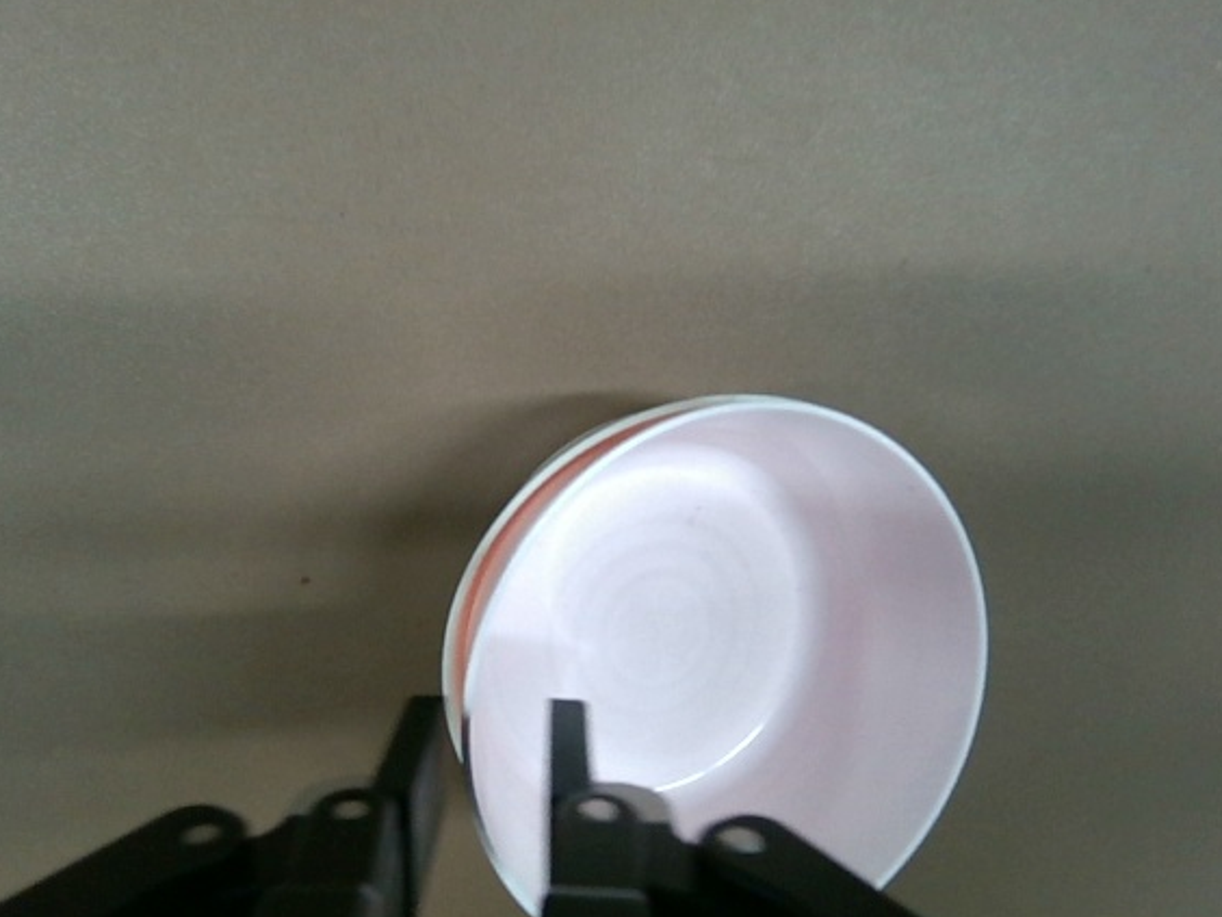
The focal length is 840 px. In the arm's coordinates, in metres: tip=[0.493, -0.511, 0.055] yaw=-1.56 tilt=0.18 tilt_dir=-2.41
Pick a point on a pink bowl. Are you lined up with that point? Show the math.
Pink bowl: at (737, 605)
Spot straight below the gripper: (487, 699)
Gap right in the picture ≈ 0.065 m
Gap up in the picture ≈ 0.014 m
Picture right, in the arm's axes = (cos(yaw), sin(yaw)) = (cos(-1.56), sin(-1.56)) = (0.011, -1.000)
Picture up, in the arm's axes = (-sin(yaw), cos(yaw)) = (1.000, 0.011)
Move = gap right · picture right + gap up · picture up = 0.065 · (0.011, -1.000) + 0.014 · (1.000, 0.011) = (0.015, -0.065) m
Target = tip + move = (0.493, -0.511) + (0.015, -0.065) = (0.508, -0.576) m
Distance to move = √(0.015² + (-0.065)²) = 0.067 m
Lined up (within 0.02 m)? 0.067 ≥ 0.02, so no
